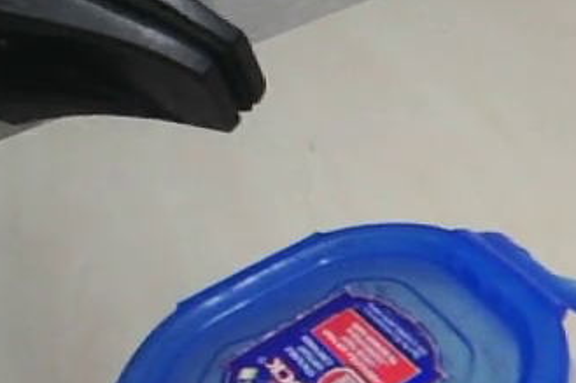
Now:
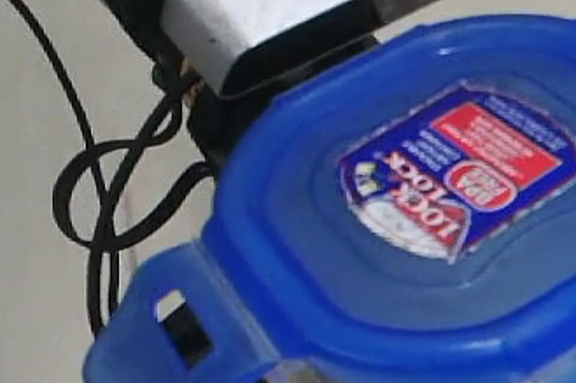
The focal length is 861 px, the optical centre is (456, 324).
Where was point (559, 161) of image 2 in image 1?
[418, 369]
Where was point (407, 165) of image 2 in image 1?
[285, 370]
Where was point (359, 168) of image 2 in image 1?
[243, 373]
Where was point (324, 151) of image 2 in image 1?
[216, 355]
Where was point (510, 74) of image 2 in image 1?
[385, 281]
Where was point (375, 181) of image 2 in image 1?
out of view
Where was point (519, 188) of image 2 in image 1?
out of view
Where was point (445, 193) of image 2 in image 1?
out of view
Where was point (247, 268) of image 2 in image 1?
out of view
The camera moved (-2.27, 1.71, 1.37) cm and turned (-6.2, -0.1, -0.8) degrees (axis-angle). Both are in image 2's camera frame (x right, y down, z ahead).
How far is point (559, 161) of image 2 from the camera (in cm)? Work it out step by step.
In image 1: (418, 369)
Lens distortion: small
Without the rotation = (418, 369) rotated by (6.2, 0.1, 0.8) degrees = (420, 275)
Disparity in x = 420 − 559 = -139 px
Pixels from centre = 420 − 456 = -36 px
Depth = (focal length × move right − pixels from centre × move ahead) / disparity = (861 × (-2.27) − (-36) × 1.37) / (-139) = (-1954.47 − (-49.32)) / (-139) = -1905.15 / (-139) = 13.7 cm
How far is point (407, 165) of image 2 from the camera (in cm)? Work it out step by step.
In image 1: (285, 370)
Lens distortion: small
Without the rotation = (285, 370) rotated by (6.2, 0.1, 0.8) degrees = (287, 274)
Disparity in x = 287 − 407 = -120 px
Pixels from centre = 287 − 456 = -169 px
Depth = (focal length × move right − pixels from centre × move ahead) / disparity = (861 × (-2.27) − (-169) × 1.37) / (-120) = (-1954.47 − (-231.53)) / (-120) = -1722.94 / (-120) = 14.4 cm
